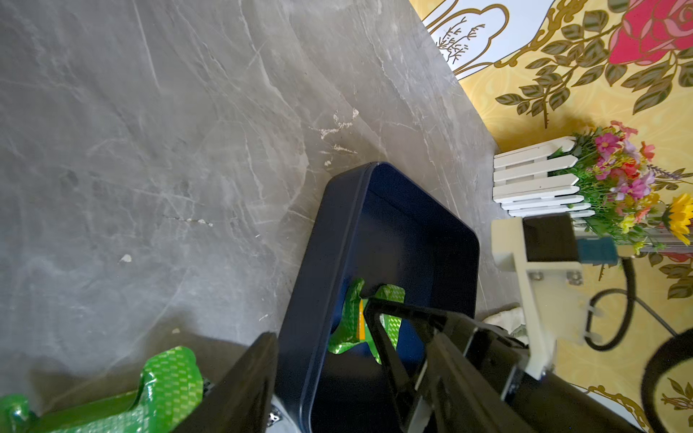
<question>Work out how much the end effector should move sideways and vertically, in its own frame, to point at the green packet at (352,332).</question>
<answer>Right by 0.1in, then down by 3.9in.</answer>
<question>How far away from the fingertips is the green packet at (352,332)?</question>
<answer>5.1in.</answer>
